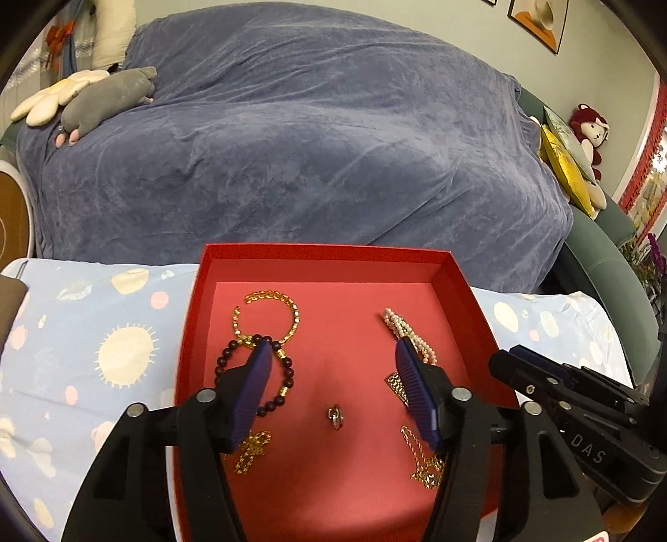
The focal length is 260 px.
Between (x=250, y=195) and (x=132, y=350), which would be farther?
(x=250, y=195)

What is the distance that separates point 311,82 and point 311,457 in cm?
99.6

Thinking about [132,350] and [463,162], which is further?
[463,162]

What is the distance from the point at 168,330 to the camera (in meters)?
0.190

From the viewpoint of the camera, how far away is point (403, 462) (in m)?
0.157

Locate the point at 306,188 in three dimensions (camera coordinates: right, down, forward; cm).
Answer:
(-7.0, -22.3, 59.6)

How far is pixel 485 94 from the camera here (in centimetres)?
84.6

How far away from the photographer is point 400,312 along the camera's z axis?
250 millimetres

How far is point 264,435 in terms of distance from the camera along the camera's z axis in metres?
0.156

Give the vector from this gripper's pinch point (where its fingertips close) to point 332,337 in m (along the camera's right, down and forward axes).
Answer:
(-0.002, 0.014, 0.090)

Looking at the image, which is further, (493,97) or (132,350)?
(493,97)

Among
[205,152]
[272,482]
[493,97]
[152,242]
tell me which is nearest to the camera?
[272,482]

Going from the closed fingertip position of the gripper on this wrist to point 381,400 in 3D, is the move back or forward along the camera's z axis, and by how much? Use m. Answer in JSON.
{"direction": "forward", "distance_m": 0.059}

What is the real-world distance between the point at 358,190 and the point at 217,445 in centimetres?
62.0

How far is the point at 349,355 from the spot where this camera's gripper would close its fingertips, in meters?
0.087

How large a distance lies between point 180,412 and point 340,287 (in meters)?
0.203

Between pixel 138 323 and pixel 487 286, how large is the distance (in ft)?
3.076

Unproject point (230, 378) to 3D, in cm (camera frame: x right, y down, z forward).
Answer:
(-3.8, 3.6, 8.5)

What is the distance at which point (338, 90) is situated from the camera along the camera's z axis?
0.734m

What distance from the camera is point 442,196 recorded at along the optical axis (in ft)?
2.116

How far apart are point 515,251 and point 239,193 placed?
89.8 cm

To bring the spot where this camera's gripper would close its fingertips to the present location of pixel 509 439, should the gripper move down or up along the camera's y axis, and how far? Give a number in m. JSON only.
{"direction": "down", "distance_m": 0.018}

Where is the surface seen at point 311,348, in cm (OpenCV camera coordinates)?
(-2.0, 5.7, 21.0)

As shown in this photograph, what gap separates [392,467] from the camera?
6.06 inches

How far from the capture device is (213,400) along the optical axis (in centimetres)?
7.1

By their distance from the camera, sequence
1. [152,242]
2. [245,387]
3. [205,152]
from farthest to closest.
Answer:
[152,242] > [205,152] > [245,387]

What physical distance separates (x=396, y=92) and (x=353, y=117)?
293 millimetres
